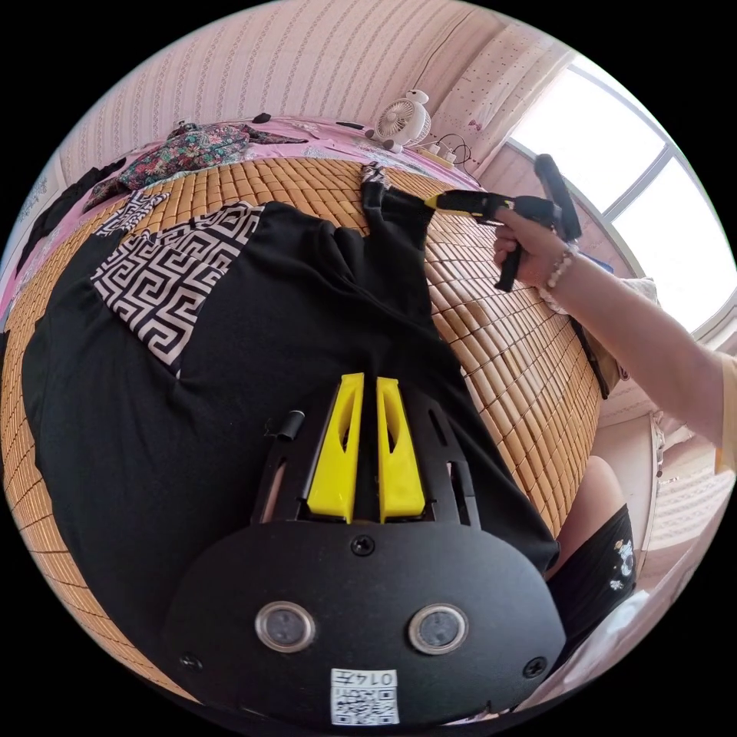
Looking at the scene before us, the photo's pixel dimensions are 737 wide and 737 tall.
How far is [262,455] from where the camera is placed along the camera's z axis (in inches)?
4.63

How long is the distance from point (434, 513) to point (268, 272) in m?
0.208

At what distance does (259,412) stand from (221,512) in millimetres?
68

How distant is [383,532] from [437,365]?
6.36 inches

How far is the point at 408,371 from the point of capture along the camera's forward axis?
0.184 m

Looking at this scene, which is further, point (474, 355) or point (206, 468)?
point (474, 355)

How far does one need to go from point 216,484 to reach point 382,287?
0.213 m

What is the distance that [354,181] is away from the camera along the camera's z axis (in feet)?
1.002

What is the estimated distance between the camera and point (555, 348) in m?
0.312

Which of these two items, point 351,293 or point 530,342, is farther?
point 530,342

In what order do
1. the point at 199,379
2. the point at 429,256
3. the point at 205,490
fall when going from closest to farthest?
the point at 205,490, the point at 199,379, the point at 429,256

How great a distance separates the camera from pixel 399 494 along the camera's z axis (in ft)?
0.211

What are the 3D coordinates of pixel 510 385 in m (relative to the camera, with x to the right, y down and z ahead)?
(0.163, 0.010, 0.225)

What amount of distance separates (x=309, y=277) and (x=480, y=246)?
369mm

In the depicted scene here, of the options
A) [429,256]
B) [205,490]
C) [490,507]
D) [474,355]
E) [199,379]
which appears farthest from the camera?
[429,256]

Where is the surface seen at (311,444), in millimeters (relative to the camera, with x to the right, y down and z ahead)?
(-24, 26, 79)

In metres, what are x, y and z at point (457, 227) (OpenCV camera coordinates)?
(0.173, -0.300, 0.357)

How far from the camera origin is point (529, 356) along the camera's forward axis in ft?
0.863

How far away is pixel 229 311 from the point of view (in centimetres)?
14.3

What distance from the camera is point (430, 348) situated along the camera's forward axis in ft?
0.620

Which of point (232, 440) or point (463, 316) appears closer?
point (232, 440)

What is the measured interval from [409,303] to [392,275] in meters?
0.037

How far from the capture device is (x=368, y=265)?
21.1cm
